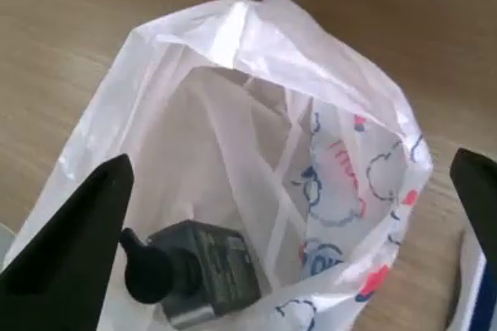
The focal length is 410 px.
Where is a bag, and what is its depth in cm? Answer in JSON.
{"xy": [260, 123], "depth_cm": 34.6}
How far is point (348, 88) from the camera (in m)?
0.233
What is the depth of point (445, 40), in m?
0.330
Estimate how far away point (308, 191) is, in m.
0.329
